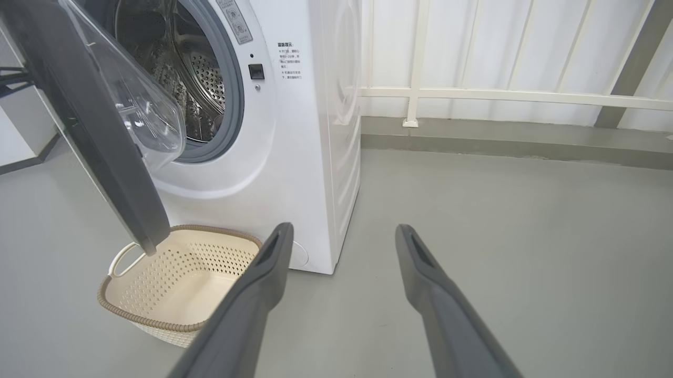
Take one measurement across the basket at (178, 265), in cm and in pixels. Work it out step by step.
Physical span ≈ 21.8 cm
Edge pixels: (135, 324), (207, 227)
Span in pixels = √((207 - 135)² + (324 - 227)²) = 121 px
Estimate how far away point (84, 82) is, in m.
0.192
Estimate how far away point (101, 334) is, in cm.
51.4
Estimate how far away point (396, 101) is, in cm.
120.5
